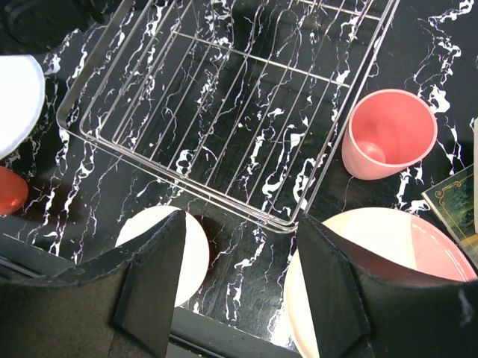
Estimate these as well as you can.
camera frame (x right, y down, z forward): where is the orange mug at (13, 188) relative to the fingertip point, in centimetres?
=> (-33.5, -1.0, 27.8)
